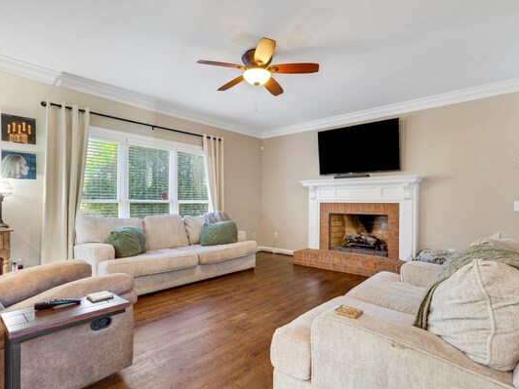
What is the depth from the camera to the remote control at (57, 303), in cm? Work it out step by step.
Edge pixels: (33, 307), (81, 299)
Physical size parallel to the image plane ≈ 23.1 cm
Apparent size = √((81 − 33)² + (307 − 299)²) = 49 px
Focal length ≈ 290 px
Distance from the camera = focal length × physical size ÷ apparent size = 290 × 23.1 ÷ 49 = 136.7 cm
